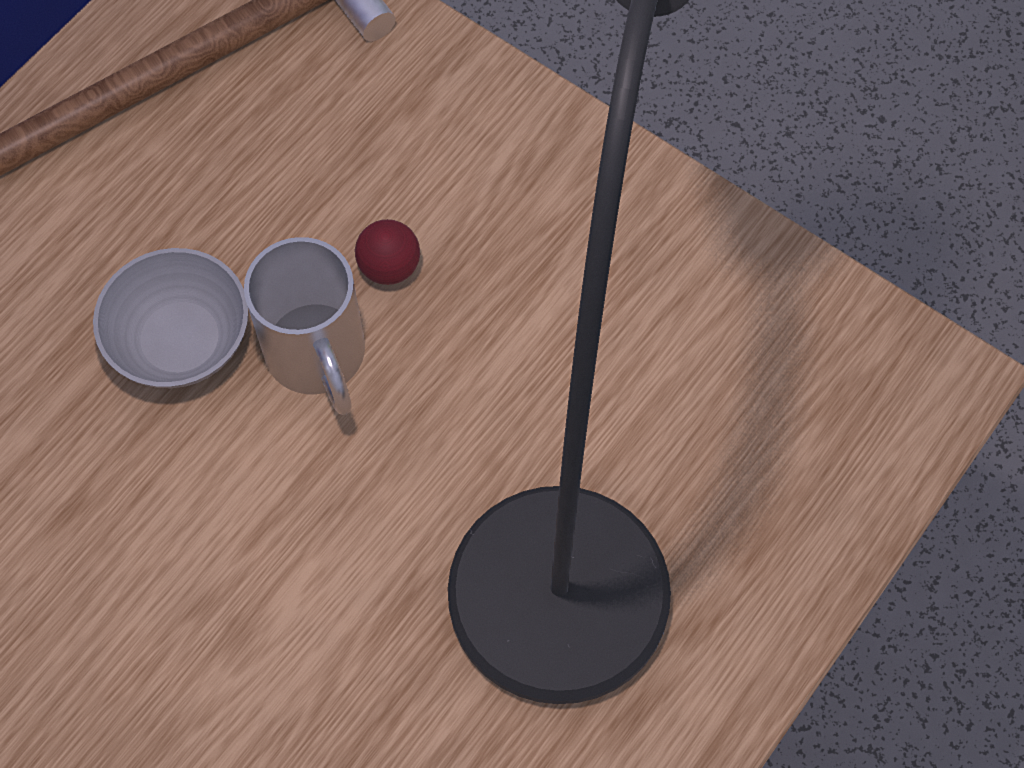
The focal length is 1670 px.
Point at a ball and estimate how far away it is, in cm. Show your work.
Location: (387, 252)
Opposite edges: (387, 219), (387, 284)
Span in the image = 284 - 219 = 65 px
True span ≈ 4.2 cm
Depth = focal length × true span / span in the image = 1670 × 4.2 / 65 = 107.9 cm
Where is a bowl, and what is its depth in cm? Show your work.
Location: (170, 318)
Opposite edges: (170, 248), (170, 387)
Span in the image = 387 - 248 = 139 px
True span ≈ 9.1 cm
Depth = focal length × true span / span in the image = 1670 × 9.1 / 139 = 109.3 cm
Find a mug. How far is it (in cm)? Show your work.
Location: (306, 300)
Opposite edges: (258, 337), (360, 318)
Span in the image = √((360 - 258)² + (337 - 318)²) = 104 px
True span ≈ 6.4 cm
Depth = focal length × true span / span in the image = 1670 × 6.4 / 104 = 102.8 cm
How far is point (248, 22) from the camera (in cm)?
116.4
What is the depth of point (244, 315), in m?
1.06
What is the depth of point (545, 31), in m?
1.95
